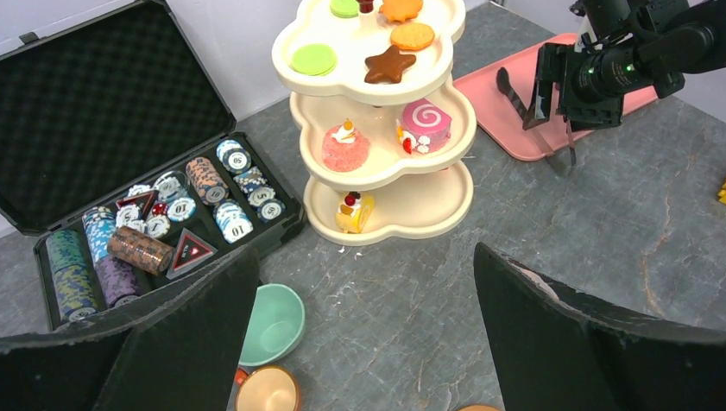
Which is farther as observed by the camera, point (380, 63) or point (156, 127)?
point (156, 127)

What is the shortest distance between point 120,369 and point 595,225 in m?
0.554

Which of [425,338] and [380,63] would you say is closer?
[380,63]

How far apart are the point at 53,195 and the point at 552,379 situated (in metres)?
0.664

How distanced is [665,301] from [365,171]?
38.2cm

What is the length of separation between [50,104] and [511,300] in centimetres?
62.4

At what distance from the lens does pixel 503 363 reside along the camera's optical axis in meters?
0.116

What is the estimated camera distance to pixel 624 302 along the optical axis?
1.415 feet

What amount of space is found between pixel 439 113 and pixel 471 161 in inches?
7.16

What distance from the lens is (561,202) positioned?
519mm

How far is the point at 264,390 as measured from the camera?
0.386 metres

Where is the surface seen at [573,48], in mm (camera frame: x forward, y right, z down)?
(462, 265, -197)

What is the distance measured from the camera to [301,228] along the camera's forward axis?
529mm

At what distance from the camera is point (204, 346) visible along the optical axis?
0.100 meters

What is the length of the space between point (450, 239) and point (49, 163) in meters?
0.563

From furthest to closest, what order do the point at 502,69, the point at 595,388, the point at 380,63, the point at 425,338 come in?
the point at 502,69
the point at 425,338
the point at 380,63
the point at 595,388

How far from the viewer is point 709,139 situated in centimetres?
54.9

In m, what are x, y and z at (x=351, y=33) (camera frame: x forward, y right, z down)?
(0.385, -0.011, -0.178)

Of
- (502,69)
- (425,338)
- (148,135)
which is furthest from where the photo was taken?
(502,69)

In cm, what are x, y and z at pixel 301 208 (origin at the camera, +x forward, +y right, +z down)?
(51.5, -8.4, 0.4)

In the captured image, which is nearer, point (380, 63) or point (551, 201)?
point (380, 63)

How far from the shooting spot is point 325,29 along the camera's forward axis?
15.46 inches

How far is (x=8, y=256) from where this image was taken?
58.6 centimetres
